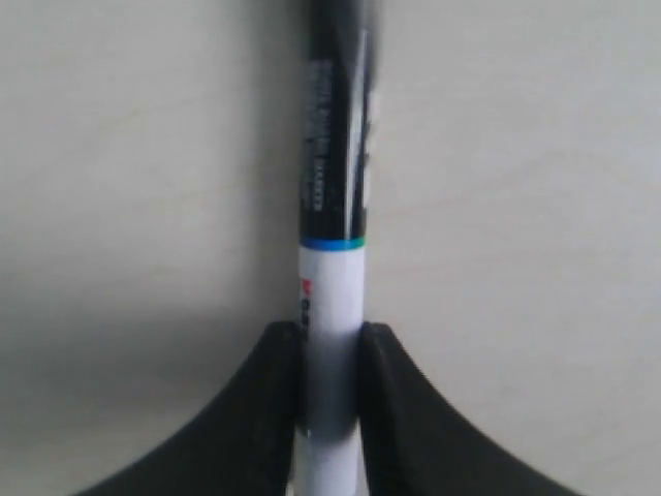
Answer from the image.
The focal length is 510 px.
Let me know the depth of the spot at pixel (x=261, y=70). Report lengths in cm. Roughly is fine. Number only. 11
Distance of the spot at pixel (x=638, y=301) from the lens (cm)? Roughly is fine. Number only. 12
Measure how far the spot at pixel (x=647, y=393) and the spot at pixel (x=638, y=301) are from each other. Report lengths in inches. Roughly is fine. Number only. 1
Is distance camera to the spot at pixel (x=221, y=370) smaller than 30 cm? yes
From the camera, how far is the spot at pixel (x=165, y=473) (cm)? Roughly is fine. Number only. 6
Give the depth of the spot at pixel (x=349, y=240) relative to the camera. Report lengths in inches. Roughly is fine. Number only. 4
